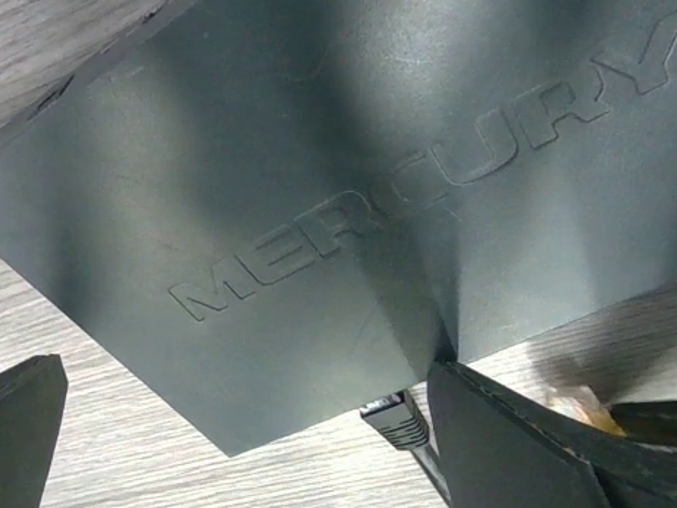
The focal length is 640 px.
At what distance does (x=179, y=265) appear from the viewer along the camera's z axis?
129 mm

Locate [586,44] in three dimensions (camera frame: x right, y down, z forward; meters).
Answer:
(0.039, -0.033, 0.108)

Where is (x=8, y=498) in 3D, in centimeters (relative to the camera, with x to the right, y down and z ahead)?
(-6.0, 4.5, 10.7)

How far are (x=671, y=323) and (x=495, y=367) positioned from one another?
1.84 inches

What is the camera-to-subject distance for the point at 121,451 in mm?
207

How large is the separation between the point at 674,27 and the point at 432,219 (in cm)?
4.8

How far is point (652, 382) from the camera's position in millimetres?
195

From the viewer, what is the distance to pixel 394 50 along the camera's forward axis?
10.6 centimetres

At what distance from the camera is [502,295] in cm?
13.8

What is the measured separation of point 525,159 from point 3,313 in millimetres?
140

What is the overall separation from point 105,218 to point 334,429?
11.3cm

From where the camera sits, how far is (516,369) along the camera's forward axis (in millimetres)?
190

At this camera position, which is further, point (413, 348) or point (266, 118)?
point (413, 348)

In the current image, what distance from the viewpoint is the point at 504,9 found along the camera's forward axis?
0.340 feet

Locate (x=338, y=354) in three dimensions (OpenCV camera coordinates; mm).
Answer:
(0, 23, 146)

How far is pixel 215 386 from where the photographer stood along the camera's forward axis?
0.497ft

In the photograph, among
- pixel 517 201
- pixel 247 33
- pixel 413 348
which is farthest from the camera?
pixel 413 348

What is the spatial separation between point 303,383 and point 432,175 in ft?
0.20

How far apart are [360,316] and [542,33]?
2.54 inches

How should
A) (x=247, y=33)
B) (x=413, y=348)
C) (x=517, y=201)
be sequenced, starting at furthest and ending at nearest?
(x=413, y=348) → (x=517, y=201) → (x=247, y=33)

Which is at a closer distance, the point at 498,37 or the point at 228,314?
the point at 498,37

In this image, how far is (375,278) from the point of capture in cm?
13.3

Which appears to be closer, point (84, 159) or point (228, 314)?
point (84, 159)
